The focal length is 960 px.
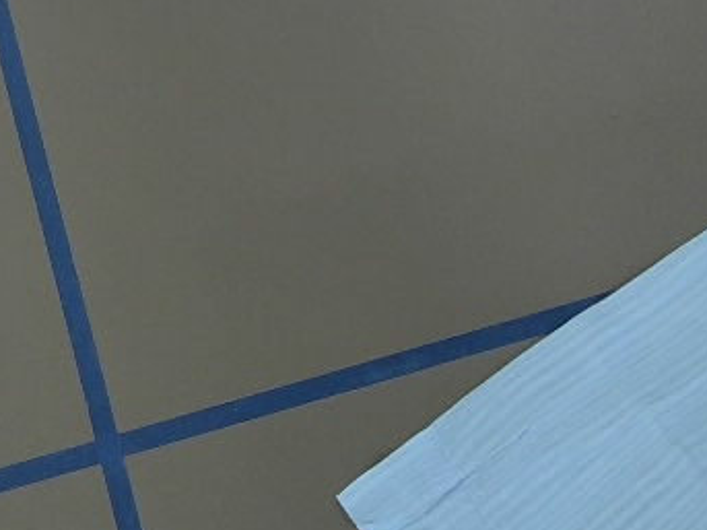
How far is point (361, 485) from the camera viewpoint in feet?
1.371

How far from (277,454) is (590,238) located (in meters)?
0.168

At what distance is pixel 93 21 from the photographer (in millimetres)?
428

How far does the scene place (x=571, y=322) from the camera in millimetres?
433

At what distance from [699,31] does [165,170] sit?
25.3 centimetres

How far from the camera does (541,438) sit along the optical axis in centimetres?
42.6

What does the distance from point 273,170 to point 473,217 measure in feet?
0.301

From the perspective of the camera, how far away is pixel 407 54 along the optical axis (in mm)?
440

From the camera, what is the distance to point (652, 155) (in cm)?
44.5

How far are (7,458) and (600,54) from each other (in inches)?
12.61

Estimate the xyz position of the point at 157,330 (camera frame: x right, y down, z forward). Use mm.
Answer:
(-86, 29, 417)

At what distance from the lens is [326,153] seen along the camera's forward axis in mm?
432

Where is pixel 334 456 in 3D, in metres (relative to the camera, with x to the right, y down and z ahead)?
(-0.008, 0.082, 0.419)

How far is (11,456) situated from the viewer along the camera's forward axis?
0.407m

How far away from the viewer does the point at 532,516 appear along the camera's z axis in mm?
422

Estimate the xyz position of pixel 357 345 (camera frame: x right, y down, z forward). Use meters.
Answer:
(0.001, 0.035, 0.425)

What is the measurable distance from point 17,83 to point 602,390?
0.293 meters

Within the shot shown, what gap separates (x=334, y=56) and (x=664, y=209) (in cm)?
16.2
